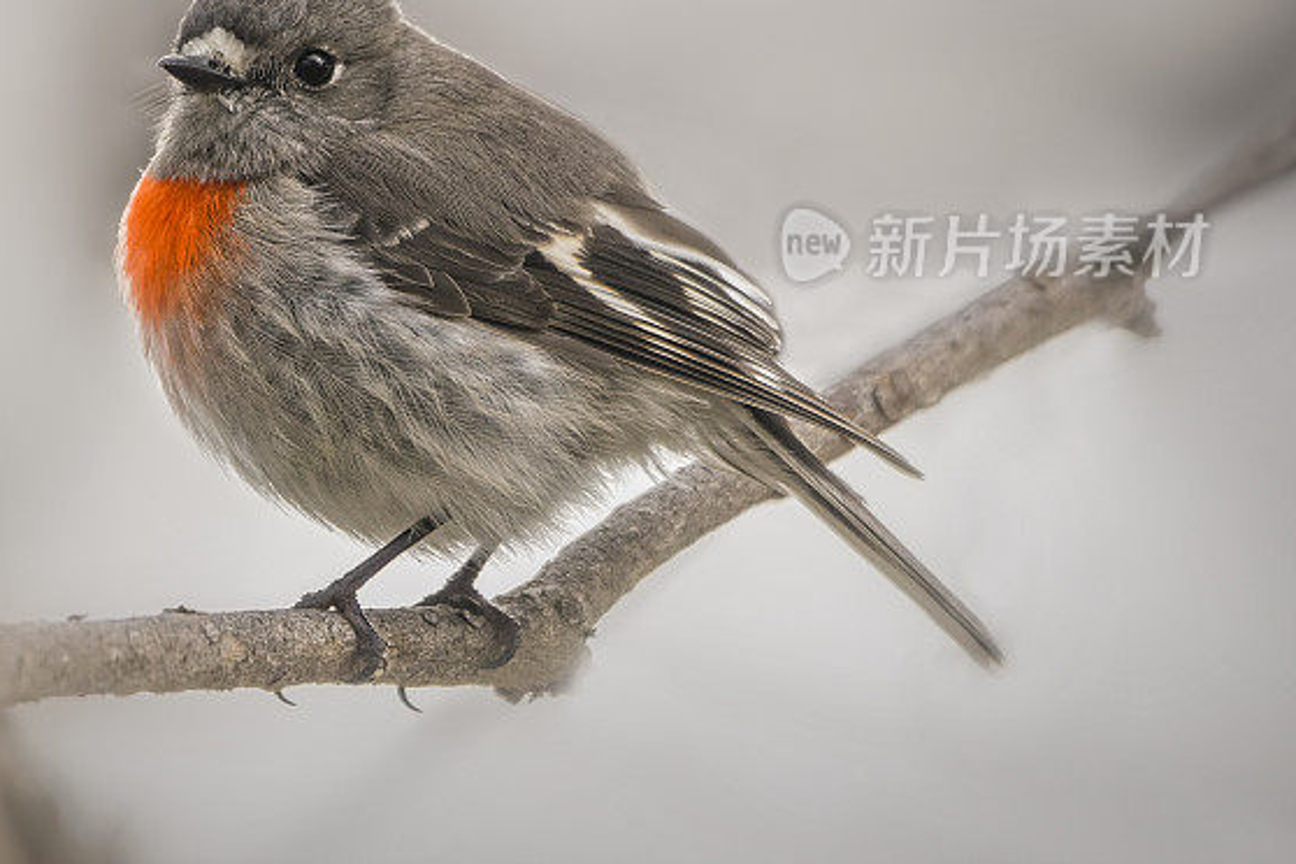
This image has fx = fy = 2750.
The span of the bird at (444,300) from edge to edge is 2.6 in.
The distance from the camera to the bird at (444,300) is 12.5 in.
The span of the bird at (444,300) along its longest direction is 4.5 in.
